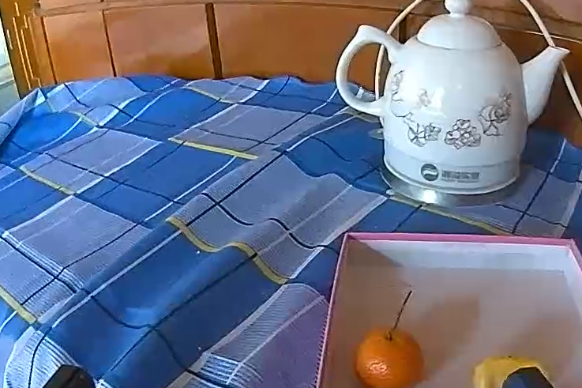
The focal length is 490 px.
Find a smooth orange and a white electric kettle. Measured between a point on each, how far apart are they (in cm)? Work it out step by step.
Smooth orange: at (390, 358), depth ≈ 27.0 cm
White electric kettle: at (456, 108), depth ≈ 41.2 cm
Difference across the image ≈ 20.3 cm
Depth difference = 41.2 − 27.0 = 14.2 cm
Total distance = √(difference across the image² + depth difference²) = √(20.3² + 14.2²) = 24.8 cm
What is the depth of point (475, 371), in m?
0.25
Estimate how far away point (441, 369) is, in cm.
29.4
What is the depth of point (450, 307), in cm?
34.0
